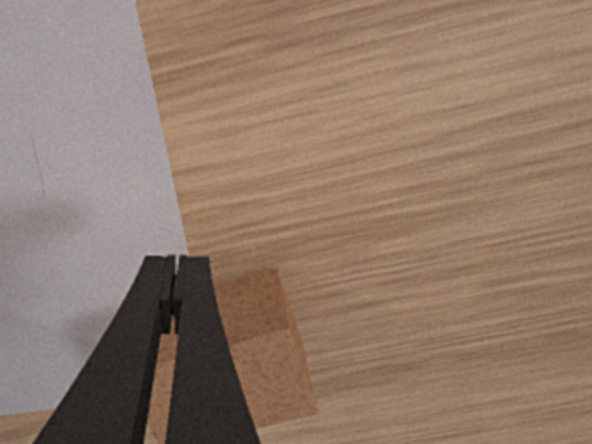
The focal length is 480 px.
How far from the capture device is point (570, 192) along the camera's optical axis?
0.649 feet

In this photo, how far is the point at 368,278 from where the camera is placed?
0.20m

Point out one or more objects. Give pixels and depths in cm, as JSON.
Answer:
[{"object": "box", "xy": [253, 354], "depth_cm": 16.2}]

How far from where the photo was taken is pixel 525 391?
0.795 feet

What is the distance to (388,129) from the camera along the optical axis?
6.92 inches

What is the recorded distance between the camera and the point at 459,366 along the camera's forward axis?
23.0cm

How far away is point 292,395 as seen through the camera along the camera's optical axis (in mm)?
172

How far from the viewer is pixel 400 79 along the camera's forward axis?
0.17m

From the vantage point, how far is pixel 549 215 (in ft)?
0.66

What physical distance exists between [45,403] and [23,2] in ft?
0.57

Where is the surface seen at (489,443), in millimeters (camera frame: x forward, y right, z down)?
(255, 91, 107)

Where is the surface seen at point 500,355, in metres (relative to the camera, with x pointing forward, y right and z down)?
(0.231, 0.087, 0.059)
